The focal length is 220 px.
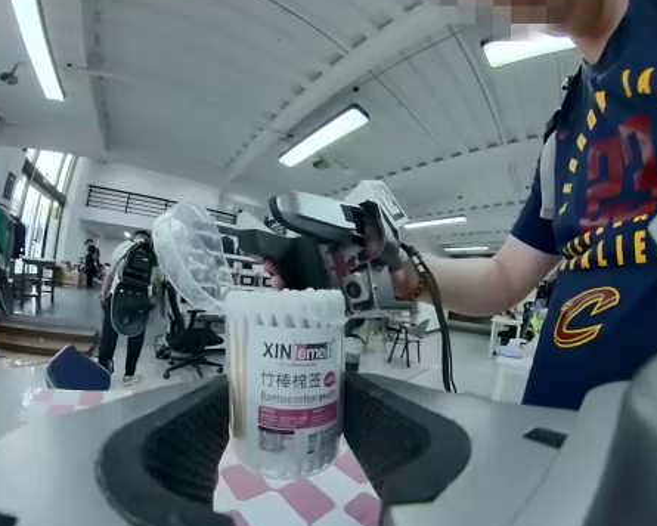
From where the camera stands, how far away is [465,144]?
96.31 inches

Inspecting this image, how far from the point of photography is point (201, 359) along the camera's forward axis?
7.545 ft

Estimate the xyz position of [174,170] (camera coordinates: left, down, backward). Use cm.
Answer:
(239.1, -152.3, -288.3)

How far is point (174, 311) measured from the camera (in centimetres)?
193.8

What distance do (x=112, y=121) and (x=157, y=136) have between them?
0.636m

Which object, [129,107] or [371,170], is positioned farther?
[371,170]

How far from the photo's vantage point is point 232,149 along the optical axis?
281.9cm

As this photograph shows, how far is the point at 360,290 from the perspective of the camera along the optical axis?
8.83 inches

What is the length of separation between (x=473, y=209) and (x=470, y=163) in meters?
1.865

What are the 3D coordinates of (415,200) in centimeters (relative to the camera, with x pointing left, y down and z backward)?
(-173.7, -123.1, -431.1)

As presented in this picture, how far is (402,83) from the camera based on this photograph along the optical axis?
67.12 inches

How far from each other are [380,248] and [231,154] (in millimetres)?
3495

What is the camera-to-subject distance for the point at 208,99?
1.819 m

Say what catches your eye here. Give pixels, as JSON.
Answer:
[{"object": "printed label", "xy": [301, 396]}]

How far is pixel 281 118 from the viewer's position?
213.2cm

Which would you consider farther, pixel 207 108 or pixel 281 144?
pixel 281 144

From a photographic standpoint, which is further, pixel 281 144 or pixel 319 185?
pixel 319 185

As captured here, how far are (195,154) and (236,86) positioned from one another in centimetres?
161.8
